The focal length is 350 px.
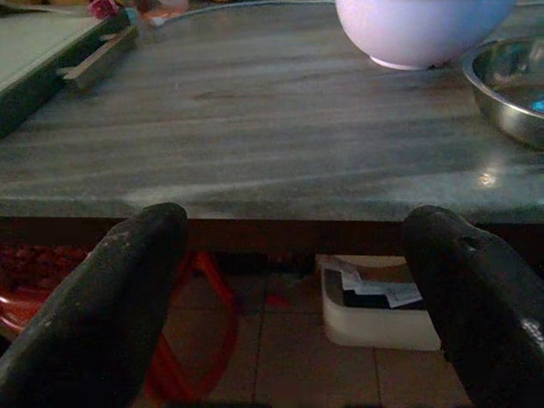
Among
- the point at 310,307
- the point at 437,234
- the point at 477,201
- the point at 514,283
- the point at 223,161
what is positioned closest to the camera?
the point at 514,283

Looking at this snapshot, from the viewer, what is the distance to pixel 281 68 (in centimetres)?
29.9

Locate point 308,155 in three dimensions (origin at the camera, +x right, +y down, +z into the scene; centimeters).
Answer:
(1.9, -2.9, 20.6)

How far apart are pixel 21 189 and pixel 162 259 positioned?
0.178m

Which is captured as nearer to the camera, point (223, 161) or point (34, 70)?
point (223, 161)

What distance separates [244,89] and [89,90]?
13.3 cm

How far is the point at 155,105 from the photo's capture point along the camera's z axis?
0.875 feet

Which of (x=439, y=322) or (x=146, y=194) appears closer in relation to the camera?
(x=439, y=322)

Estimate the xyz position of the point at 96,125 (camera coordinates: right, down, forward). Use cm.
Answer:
(-13.1, -5.8, 25.1)

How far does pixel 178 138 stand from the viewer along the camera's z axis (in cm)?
23.0

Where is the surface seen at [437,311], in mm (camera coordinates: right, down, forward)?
(38, 25, 82)

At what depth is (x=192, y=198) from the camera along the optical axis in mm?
188

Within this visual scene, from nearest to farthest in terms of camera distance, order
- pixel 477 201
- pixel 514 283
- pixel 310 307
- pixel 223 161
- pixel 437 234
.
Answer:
pixel 514 283
pixel 437 234
pixel 477 201
pixel 223 161
pixel 310 307

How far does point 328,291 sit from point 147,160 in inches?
23.24

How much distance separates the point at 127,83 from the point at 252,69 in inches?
4.29

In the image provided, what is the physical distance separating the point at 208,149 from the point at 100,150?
73mm

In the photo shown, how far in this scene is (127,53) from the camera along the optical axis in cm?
35.2

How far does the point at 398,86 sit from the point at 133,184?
0.200 metres

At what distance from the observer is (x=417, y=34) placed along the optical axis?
0.240 m

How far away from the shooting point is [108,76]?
0.312 meters

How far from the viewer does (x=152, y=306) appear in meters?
0.074

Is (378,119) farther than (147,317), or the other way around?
(378,119)

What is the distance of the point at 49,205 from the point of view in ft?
0.645
